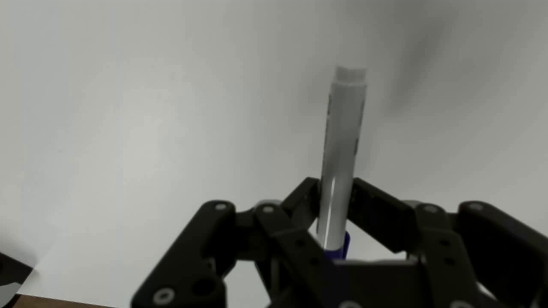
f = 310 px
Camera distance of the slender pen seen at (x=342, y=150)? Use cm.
14.4 cm.
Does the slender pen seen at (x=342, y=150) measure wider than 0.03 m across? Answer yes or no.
No.
